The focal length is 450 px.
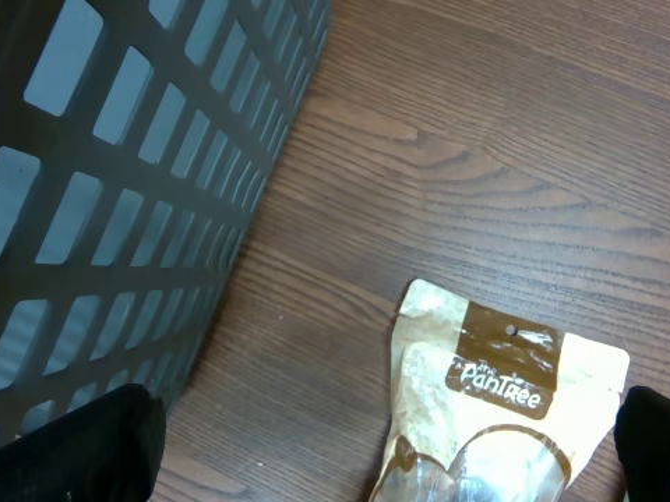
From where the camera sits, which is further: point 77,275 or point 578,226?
point 578,226

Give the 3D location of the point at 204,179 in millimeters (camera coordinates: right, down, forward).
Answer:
(-57, -32, 205)

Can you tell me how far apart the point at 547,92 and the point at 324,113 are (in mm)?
167

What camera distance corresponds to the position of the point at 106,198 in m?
0.14

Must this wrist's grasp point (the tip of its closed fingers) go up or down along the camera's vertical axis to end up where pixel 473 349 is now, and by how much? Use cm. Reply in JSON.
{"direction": "down", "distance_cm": 3.3}

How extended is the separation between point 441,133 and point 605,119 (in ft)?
0.40

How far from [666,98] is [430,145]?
17.8 centimetres

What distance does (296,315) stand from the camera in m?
0.33

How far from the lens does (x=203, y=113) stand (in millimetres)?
181

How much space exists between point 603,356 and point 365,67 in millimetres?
270

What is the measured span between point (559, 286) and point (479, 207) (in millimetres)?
80

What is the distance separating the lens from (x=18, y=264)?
0.12 m

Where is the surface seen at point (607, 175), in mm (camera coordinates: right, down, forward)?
(198, -55, 312)

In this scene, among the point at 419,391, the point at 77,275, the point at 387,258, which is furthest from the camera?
the point at 387,258

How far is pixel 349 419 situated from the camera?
0.32 m

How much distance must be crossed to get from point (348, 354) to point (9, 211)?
24.6 centimetres

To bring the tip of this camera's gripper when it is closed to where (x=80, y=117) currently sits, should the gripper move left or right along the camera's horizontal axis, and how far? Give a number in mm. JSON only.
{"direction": "left", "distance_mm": 71}

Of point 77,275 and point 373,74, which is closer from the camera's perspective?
point 77,275

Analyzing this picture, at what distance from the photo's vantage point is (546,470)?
0.28 m

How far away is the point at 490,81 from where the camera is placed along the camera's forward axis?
32.8cm

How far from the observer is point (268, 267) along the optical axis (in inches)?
13.28

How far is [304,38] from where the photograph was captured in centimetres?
26.6

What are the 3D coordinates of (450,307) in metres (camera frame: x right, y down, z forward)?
(0.081, 0.040, 0.314)

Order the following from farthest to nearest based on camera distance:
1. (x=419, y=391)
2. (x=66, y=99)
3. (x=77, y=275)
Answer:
1. (x=419, y=391)
2. (x=77, y=275)
3. (x=66, y=99)

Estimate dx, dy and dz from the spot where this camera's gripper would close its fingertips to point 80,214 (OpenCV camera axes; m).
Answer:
(-0.079, -0.044, 0.039)

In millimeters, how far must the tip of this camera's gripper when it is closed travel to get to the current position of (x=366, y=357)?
233

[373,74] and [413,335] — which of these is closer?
[413,335]
